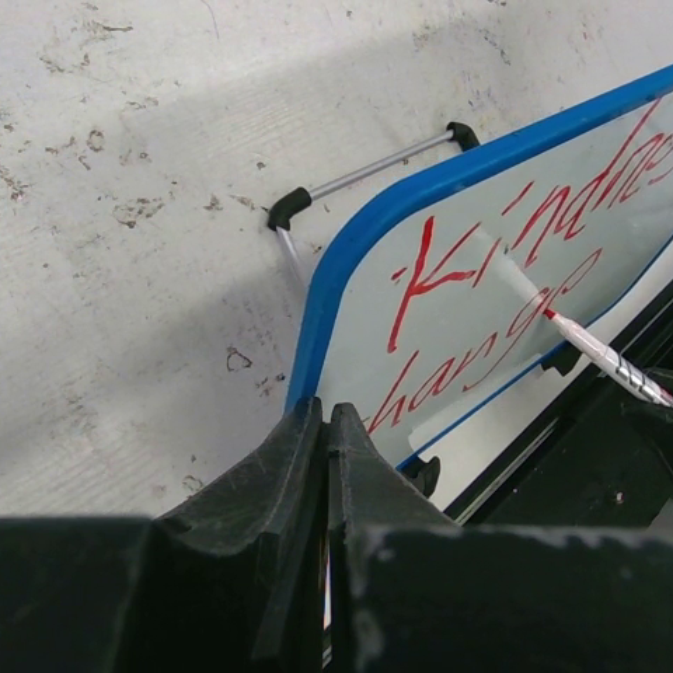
Q: If the thin metal bar at pixel (440, 139) were pulled directly toward the white whiteboard marker at pixel (630, 375), would it move to the left or right in the image?
Options: right | left
A: right
Q: To crop the thin metal bar at pixel (440, 139) out of the photo while keeping the white whiteboard marker at pixel (630, 375), which edge should you trim from: bottom or top?
Options: top | bottom
A: top
Q: Dragging a cursor across the photo from the right edge to the left edge, which would it pass first, the white whiteboard marker at pixel (630, 375) or the thin metal bar at pixel (440, 139)?
Options: the white whiteboard marker | the thin metal bar
A: the white whiteboard marker
